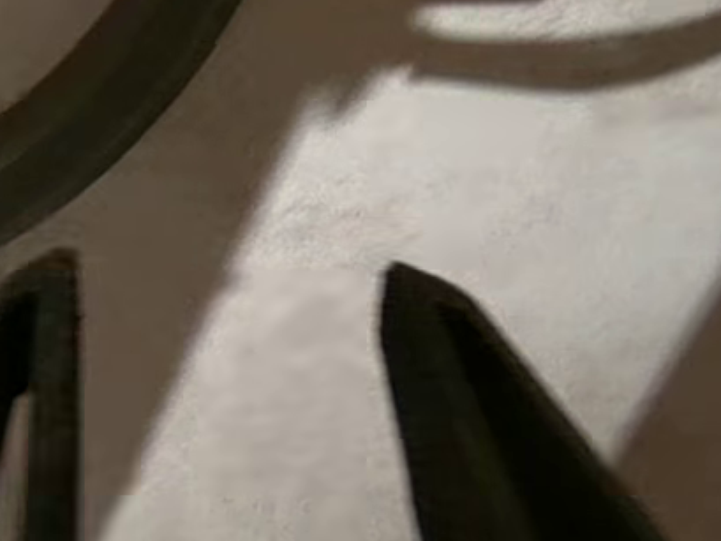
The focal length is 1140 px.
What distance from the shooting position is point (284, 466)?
0.325 meters

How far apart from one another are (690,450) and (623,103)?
13.8 cm

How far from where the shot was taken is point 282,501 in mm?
338

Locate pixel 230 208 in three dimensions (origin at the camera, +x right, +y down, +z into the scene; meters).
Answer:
(-0.030, -0.013, 0.252)

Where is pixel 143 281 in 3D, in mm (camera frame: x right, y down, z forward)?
(-51, 2, 262)

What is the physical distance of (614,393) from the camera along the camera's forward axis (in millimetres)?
324

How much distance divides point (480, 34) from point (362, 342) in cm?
9.0

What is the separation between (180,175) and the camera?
24.1 cm

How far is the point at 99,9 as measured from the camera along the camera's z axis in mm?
210

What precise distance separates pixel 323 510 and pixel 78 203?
0.144 m

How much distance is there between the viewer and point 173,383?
29.0 centimetres

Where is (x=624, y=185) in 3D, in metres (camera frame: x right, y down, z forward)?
(0.056, -0.018, 0.268)

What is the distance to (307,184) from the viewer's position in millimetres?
251

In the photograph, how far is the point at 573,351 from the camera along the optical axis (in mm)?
307

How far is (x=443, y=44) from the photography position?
231 mm
